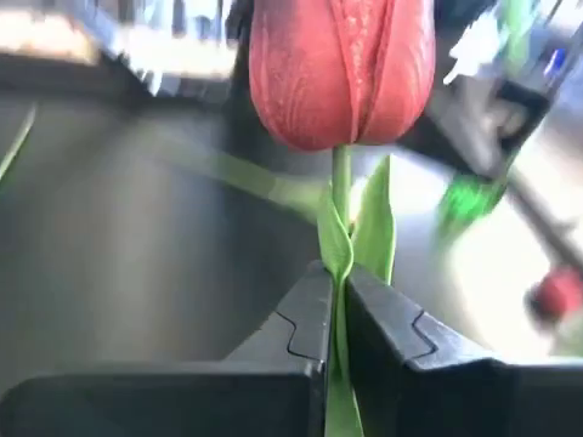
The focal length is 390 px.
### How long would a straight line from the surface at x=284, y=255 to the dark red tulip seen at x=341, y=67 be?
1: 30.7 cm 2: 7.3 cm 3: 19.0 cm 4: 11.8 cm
1

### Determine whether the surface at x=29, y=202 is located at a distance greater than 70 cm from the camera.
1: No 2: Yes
1

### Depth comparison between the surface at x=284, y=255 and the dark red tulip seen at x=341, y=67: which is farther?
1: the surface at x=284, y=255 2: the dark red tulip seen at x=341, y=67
1

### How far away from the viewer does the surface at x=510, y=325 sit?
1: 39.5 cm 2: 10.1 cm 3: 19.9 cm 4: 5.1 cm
1

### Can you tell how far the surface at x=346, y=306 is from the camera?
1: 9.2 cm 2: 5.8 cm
1

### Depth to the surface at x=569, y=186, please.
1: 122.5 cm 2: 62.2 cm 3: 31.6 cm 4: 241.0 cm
4

